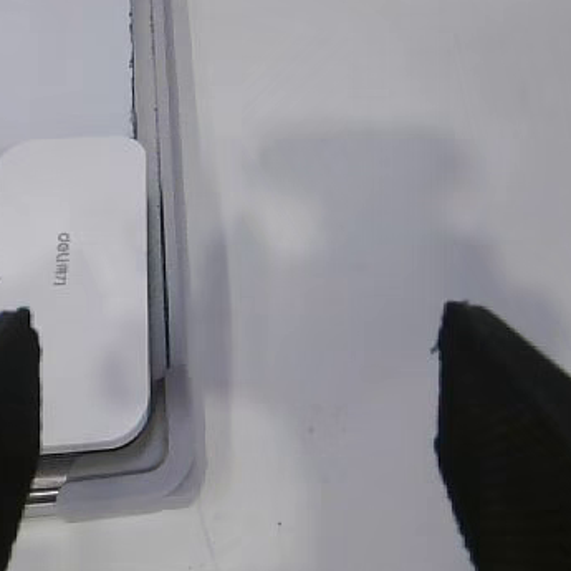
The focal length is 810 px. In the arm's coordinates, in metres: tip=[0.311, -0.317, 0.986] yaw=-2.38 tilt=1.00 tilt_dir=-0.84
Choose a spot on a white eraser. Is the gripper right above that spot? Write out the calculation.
White eraser: at (71, 295)
Going straight down, the gripper lands at: (204, 564)
Offset right in the image ≈ -0.049 m
Offset up in the image ≈ 0.083 m
Image right, in the arm's axes = (cos(yaw), sin(yaw)) = (cos(-2.38), sin(-2.38)) = (-0.724, -0.690)
Image up, in the arm's axes = (-sin(yaw), cos(yaw)) = (0.690, -0.724)
Move = offset right × image right + offset up × image up = -0.049 × (-0.724, -0.690) + 0.083 × (0.690, -0.724) = (0.093, -0.026) m
New position = tip + move = (0.311, -0.317) + (0.093, -0.026) = (0.404, -0.343) m
Length of the move = √(0.093² + (-0.026)²) = 0.097 m
Lined up (within 0.02 m)? 0.097 ≥ 0.02, so no
